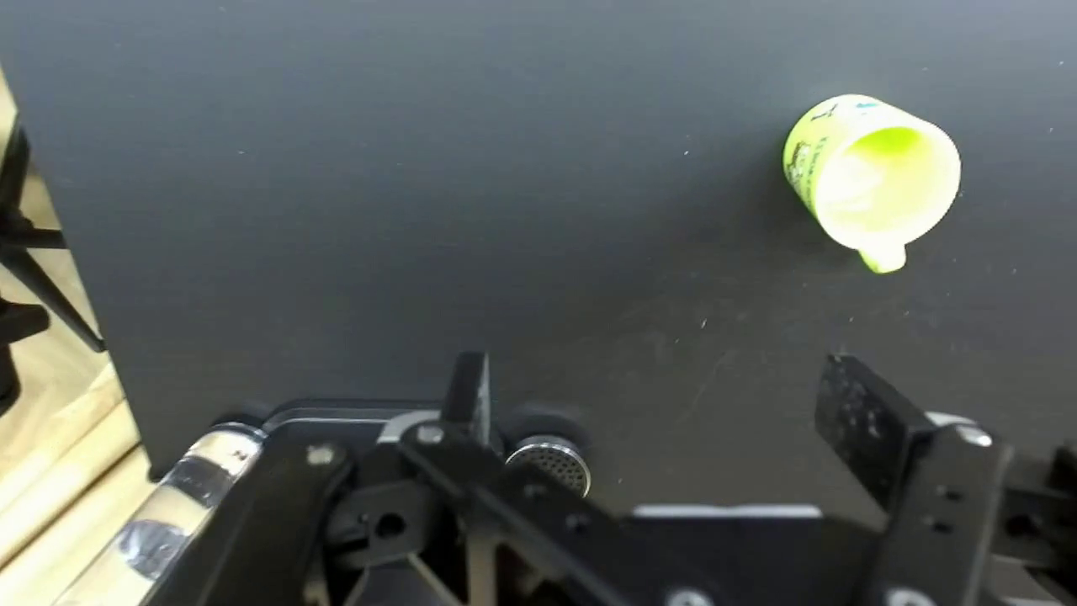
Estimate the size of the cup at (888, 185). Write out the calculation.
Real size ≈ 12.2 cm
Edge pixels: (802, 116), (936, 223)
Size in the image = √((936 − 802)² + (223 − 116)²) = 171 px
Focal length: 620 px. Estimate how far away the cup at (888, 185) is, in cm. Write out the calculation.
Depth = focal length × real size ÷ size in the image = 620 × 12.2 ÷ 171 = 44.2 cm
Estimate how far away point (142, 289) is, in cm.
61.2
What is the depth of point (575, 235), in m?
0.539
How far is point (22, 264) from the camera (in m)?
1.314
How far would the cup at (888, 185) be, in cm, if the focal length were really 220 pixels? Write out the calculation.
Depth = focal length × real size ÷ size in the image = 220 × 12.2 ÷ 171 = 15.7 cm
